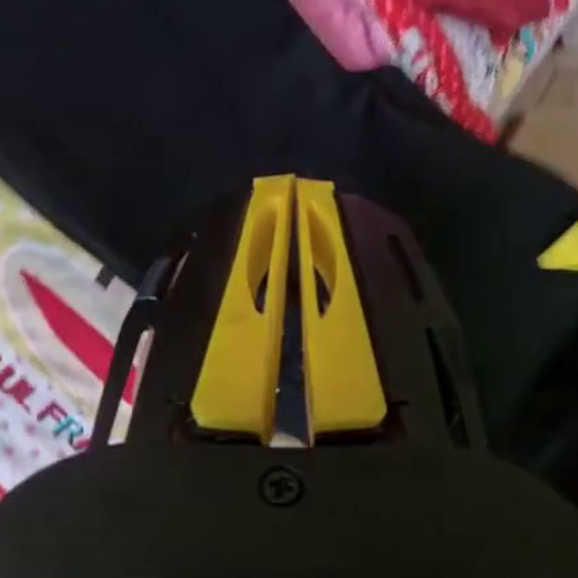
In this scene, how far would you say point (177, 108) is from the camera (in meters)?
0.222

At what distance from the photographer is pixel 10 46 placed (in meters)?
0.151

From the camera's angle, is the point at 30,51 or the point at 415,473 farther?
the point at 30,51

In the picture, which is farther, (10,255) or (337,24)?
(337,24)

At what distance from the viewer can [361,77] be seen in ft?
0.990

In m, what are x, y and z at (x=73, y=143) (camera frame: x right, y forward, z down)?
(-0.128, 0.190, -0.078)

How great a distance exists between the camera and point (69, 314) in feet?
0.735

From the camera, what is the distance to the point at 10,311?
203mm

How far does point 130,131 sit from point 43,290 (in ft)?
0.372

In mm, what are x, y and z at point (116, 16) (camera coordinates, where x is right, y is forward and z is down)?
(-113, 183, -164)

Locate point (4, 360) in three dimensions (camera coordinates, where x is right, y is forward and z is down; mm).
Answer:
(-180, 207, 56)

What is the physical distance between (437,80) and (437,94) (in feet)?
0.054

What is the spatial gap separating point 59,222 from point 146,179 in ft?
0.194

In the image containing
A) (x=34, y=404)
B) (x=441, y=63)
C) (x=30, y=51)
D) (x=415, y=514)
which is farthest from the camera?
(x=441, y=63)

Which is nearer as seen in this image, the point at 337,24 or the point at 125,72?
the point at 125,72

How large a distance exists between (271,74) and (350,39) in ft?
0.328

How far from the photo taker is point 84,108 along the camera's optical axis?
0.189 metres

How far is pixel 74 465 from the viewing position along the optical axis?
0.056m

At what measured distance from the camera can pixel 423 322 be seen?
0.267 feet

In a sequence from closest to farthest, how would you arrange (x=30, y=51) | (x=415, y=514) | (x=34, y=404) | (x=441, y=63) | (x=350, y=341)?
(x=415, y=514)
(x=350, y=341)
(x=30, y=51)
(x=34, y=404)
(x=441, y=63)

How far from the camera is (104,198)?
0.678 feet

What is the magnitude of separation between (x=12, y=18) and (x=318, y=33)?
0.242m
